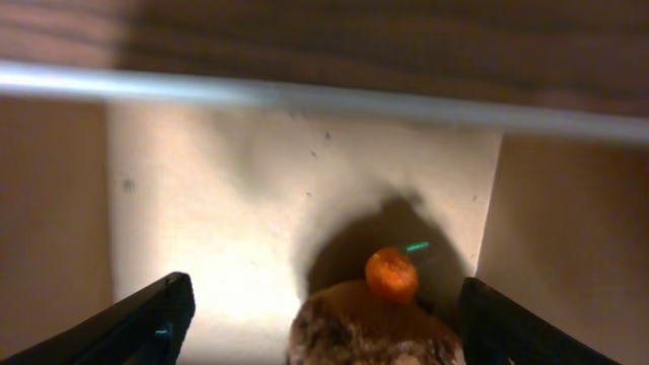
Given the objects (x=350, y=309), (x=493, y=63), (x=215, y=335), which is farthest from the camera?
(x=215, y=335)

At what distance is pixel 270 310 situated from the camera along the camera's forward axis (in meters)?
0.173

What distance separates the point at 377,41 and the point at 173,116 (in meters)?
0.099

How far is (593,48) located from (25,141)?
0.881ft

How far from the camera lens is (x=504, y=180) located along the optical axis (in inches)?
6.46

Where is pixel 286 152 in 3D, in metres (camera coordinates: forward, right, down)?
(0.156, -0.017, -0.014)

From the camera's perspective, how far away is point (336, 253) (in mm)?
168

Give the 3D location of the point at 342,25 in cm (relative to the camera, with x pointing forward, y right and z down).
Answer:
(14.7, 0.9, -7.0)

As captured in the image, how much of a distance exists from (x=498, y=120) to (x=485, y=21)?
0.046m

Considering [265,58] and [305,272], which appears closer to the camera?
[265,58]

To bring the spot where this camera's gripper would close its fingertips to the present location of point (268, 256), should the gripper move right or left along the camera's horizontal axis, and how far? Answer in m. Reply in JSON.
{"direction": "left", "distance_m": 0.027}

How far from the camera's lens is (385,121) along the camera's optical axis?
0.156 meters

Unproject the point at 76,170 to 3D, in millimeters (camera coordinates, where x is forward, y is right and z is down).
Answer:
(153, -115, -5)

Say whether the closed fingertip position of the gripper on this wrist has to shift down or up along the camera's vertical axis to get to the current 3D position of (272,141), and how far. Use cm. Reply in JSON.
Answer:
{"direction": "up", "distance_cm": 5.4}

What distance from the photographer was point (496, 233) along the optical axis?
166mm

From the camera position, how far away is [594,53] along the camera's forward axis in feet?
0.509

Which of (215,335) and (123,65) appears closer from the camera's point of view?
(123,65)

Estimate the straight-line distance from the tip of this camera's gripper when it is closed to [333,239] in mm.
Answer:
72

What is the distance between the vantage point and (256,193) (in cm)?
15.9

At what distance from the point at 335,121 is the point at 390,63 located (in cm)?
3.7

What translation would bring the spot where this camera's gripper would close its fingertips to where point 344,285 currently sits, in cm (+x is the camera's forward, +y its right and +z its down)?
(5.0, 1.0, 1.1)

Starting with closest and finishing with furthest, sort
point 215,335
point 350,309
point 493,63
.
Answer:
point 350,309 < point 493,63 < point 215,335

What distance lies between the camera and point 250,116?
15.2 cm

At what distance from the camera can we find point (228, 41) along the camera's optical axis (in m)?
0.146

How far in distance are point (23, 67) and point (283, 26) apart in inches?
4.55

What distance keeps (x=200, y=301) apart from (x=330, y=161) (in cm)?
9.9
